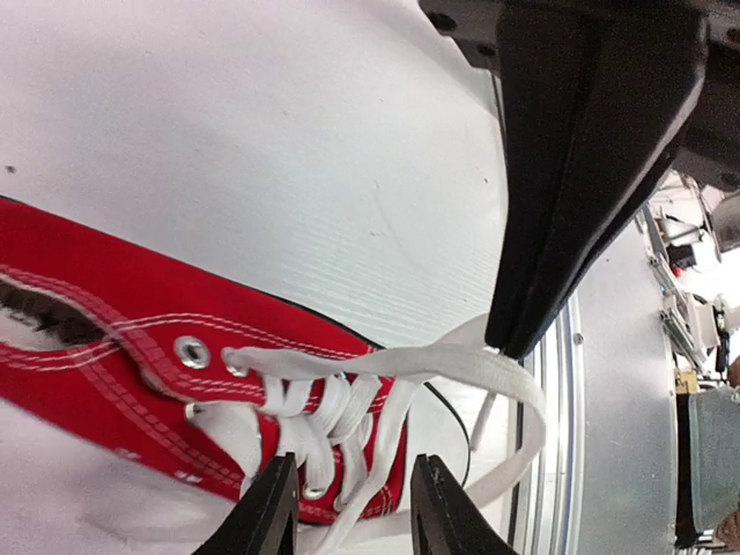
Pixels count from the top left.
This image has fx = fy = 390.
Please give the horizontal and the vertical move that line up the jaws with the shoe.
Move 4.4 cm to the left and 2.8 cm up.
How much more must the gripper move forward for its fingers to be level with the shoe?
Close to 0.6 cm.
